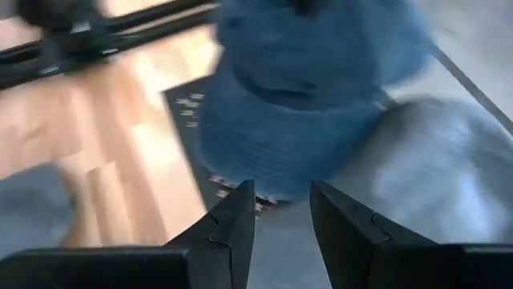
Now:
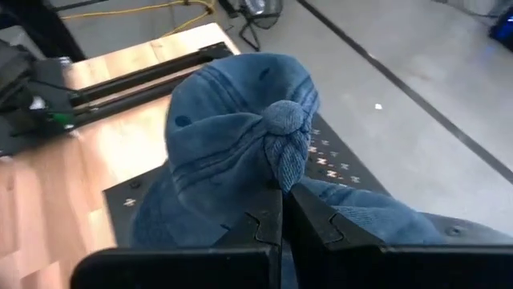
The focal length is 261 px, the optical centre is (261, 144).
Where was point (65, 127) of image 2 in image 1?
[105, 52]
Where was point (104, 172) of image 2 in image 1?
[145, 93]
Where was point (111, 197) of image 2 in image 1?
[171, 96]
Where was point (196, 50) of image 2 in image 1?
out of view
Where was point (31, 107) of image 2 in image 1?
[77, 29]
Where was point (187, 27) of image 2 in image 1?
out of view
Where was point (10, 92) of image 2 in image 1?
[61, 11]
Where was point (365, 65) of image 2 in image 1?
hidden
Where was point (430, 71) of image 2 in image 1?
[457, 28]
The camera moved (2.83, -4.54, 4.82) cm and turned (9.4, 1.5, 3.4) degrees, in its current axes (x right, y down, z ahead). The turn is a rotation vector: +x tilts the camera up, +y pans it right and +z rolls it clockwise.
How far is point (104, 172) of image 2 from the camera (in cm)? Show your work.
In image 1: (145, 93)
Lens distortion: small
Corrected for the turn = (145, 93) rotated by (-9.4, -1.5, -3.4) degrees = (137, 143)
Parallax in x = 137 − 104 = 33 px
Pixels from centre = 137 − 261 = -124 px
Depth = (focal length × move right − pixels from centre × move ahead) / parallax = (261 × 2.83 − (-124) × 4.82) / 33 = (738.63 − (-597.68)) / 33 = 1336.31 / 33 = 40.5 cm
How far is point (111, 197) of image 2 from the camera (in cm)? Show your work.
In image 1: (171, 96)
Lens distortion: small
Corrected for the turn = (171, 96) rotated by (-9.4, -1.5, -3.4) degrees = (163, 145)
Parallax in x = 163 − 111 = 52 px
Pixels from centre = 163 − 261 = -98 px
Depth = (focal length × move right − pixels from centre × move ahead) / parallax = (261 × 2.83 − (-98) × 4.82) / 52 = (738.63 − (-472.36)) / 52 = 1210.99 / 52 = 23.3 cm
